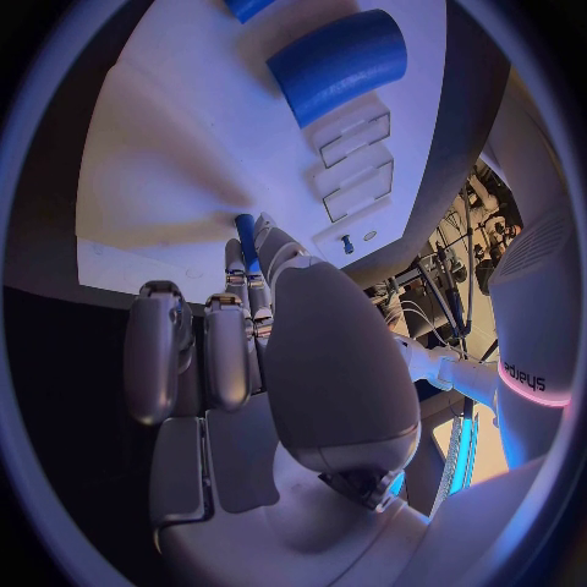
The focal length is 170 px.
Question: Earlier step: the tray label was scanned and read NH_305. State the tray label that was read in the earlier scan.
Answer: NH_305

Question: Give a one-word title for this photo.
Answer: Robotics

Question: Camera distance of the point at x=367, y=125 (centimeters)? Roughly is fine. Answer in a sentence.
Answer: The point at x=367, y=125 lies at roughly 8 centimetres from the camera.

Question: Distance of the point at x=287, y=203 from the lens (centimeters)? Roughly is fine. Answer in a sentence.
Answer: In camera coordinates, the point at x=287, y=203 has a depth of 15 centimetres.

Question: Distance to the point at x=163, y=256 exceeds distance to the point at x=323, y=191 by how much (centimeters)? Roughly is fine. Answer in a sentence.
Answer: Measured from the camera, the point at x=163, y=256 sits behind the point at x=323, y=191 by 2 centimetres.

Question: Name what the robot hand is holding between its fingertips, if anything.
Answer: a small blue cylinder

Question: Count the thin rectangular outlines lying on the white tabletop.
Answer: There are two thin rectangular outlines on the tabletop.

Question: please estimate depth for the small blue peg at x=245, y=234
Give it in centimeters. Roughly is fine. Answer in a sentence.
Answer: Looking through the camera, the small blue peg at x=245, y=234 is about 13 centimetres away.

